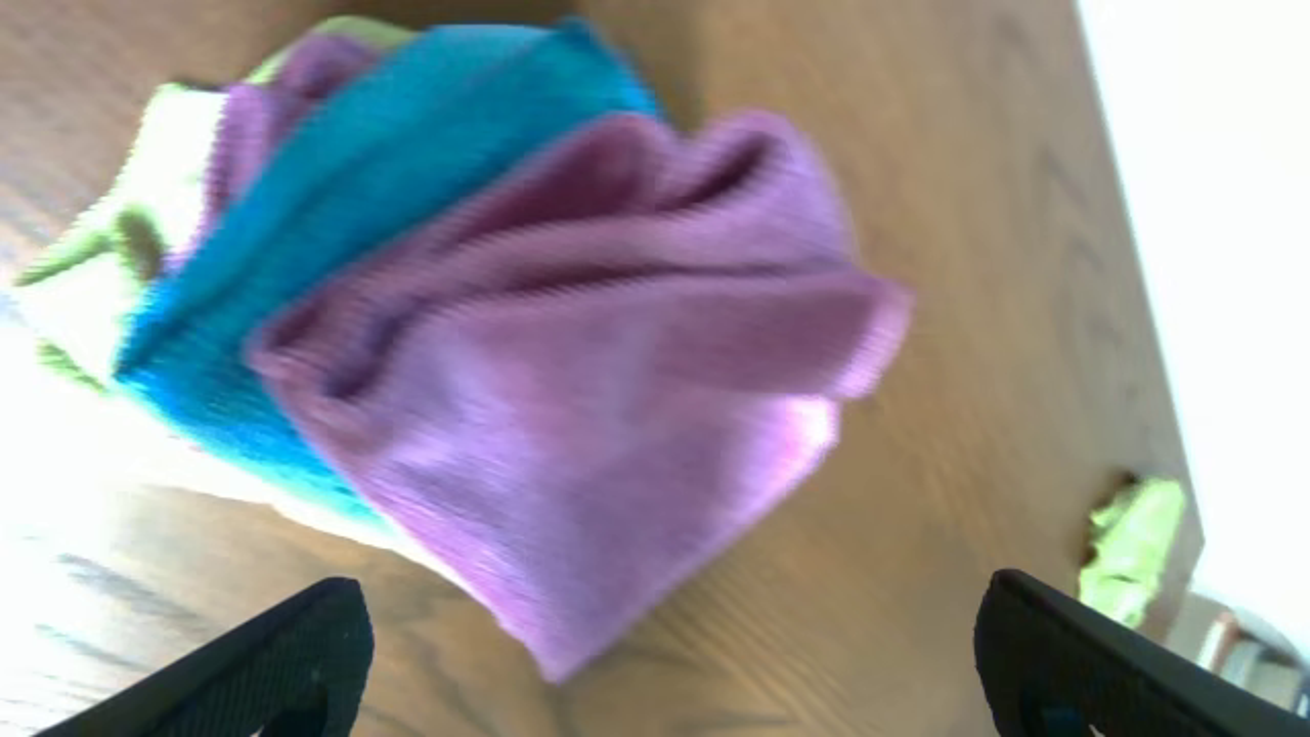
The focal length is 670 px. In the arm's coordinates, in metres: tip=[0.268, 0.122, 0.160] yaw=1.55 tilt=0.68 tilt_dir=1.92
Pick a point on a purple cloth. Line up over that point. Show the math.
Purple cloth: at (561, 377)
Going straight down, the gripper lands at: (468, 462)
Offset right in the image ≈ 0.020 m
Offset up in the image ≈ 0.018 m
Image right, in the arm's axes = (cos(yaw), sin(yaw)) = (cos(1.55), sin(1.55)) = (0.021, 1.000)
Image up, in the arm's axes = (-sin(yaw), cos(yaw)) = (-1.000, 0.021)
Move = offset right · image right + offset up · image up = 0.020 · (0.021, 1.000) + 0.018 · (-1.000, 0.021) = (-0.018, 0.020) m
Target = tip + move = (0.268, 0.122) + (-0.018, 0.020) = (0.250, 0.142) m
Distance to move = √((-0.018)² + 0.020²) = 0.027 m
Lined up already (within 0.02 m)? 0.027 ≥ 0.02, so no
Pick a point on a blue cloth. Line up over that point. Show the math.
Blue cloth: at (484, 91)
Going straight down, the gripper lands at: (468, 462)
Offset right in the image ≈ 0.016 m
Offset up in the image ≈ 0.082 m
Image right, in the arm's axes = (cos(yaw), sin(yaw)) = (cos(1.55), sin(1.55)) = (0.021, 1.000)
Image up, in the arm's axes = (-sin(yaw), cos(yaw)) = (-1.000, 0.021)
Move = offset right · image right + offset up · image up = 0.016 · (0.021, 1.000) + 0.082 · (-1.000, 0.021) = (-0.082, 0.018) m
Target = tip + move = (0.268, 0.122) + (-0.082, 0.018) = (0.186, 0.140) m
Distance to move = √((-0.082)² + 0.018²) = 0.084 m
Lined up already (within 0.02 m)? 0.084 ≥ 0.02, so no
